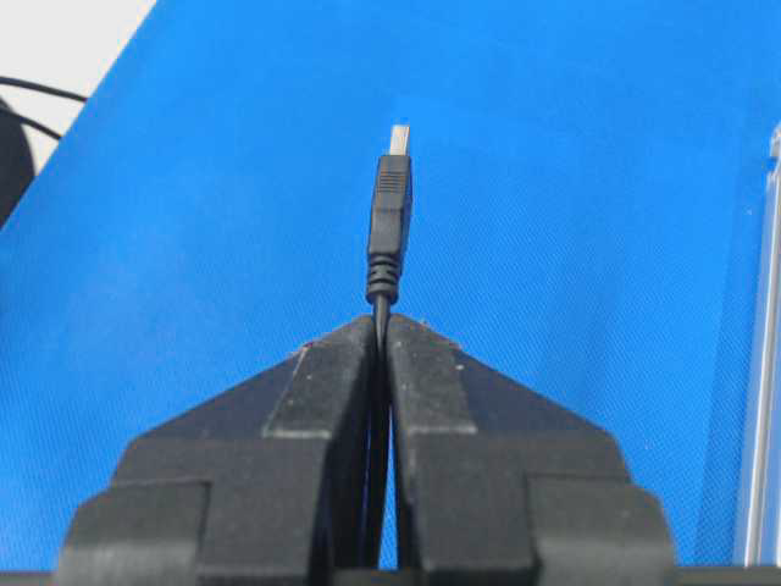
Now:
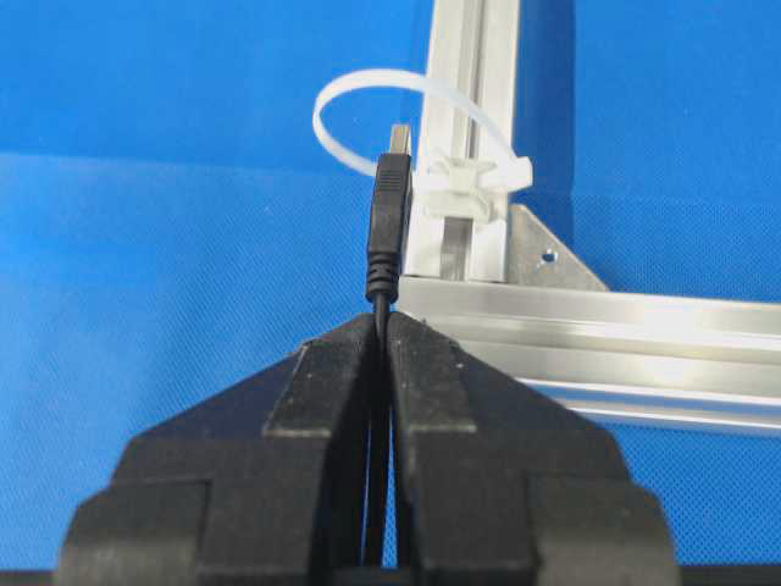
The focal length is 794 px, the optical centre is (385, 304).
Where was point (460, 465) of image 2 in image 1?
on the gripper
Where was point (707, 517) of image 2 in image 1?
out of view
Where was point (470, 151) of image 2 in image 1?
out of view
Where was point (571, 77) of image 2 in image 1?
out of view
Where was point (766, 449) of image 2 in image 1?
out of view
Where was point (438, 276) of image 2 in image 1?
out of view
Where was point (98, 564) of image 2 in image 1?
on the gripper
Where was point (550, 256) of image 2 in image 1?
out of view
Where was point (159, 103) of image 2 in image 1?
out of view
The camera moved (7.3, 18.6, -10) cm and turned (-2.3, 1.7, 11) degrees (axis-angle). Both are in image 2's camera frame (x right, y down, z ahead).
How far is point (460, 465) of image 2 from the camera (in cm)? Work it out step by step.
In image 1: it moves with the camera, so can't triangulate
Depth ≈ 7.6 cm
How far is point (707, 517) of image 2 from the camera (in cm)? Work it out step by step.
In image 1: out of view, so can't triangulate
Depth ≈ 21.7 cm
